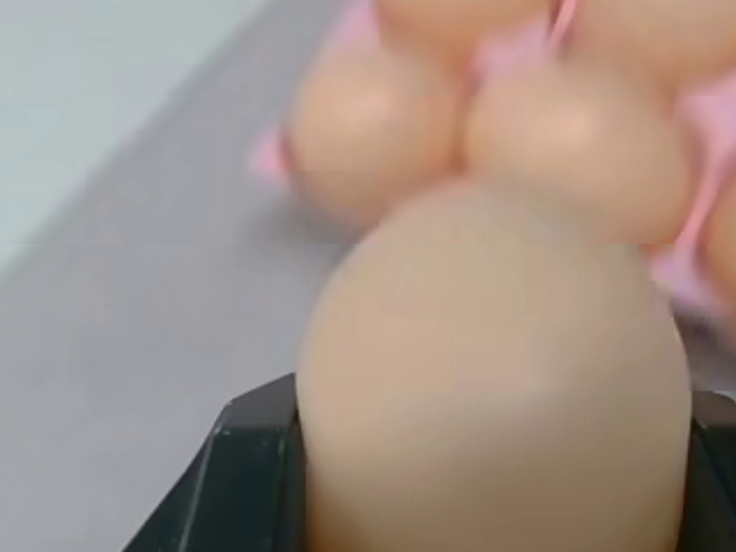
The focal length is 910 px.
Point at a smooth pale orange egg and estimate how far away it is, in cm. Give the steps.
Pixel: (580, 134)
Endpoints: (480, 92), (693, 190)
Span in the image = sqrt((693 - 480)^2 + (190 - 92)^2) = 234 px
Real span ≈ 4.2 cm
Distance = focal length * real span / span in the image = 910 * 4.2 / 234 = 16.3 cm
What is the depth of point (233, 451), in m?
0.077
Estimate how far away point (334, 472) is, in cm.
7.8
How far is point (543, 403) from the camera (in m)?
0.072
